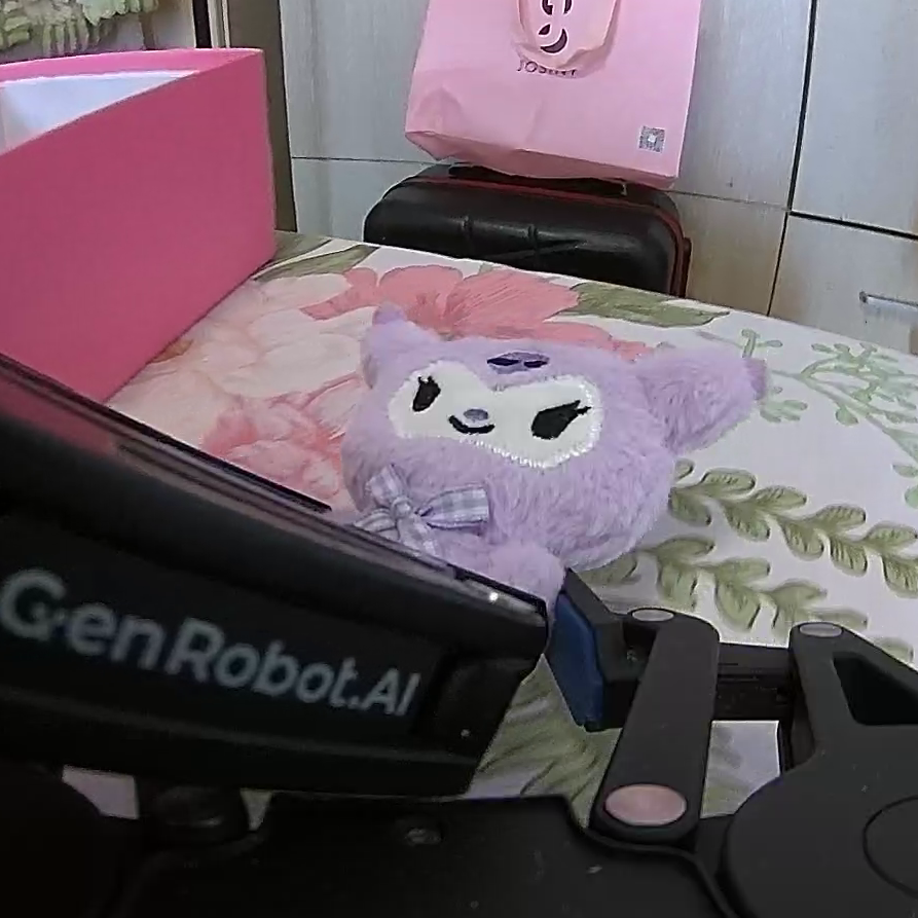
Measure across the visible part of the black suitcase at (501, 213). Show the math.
Real size ≈ 35.0 cm
Edges: (387, 193), (689, 246)
Size in the image = sqrt((689 - 387)^2 + (246 - 193)^2) = 307 px
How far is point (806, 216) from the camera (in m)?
0.889
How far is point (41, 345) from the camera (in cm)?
24.0
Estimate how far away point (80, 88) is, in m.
0.373
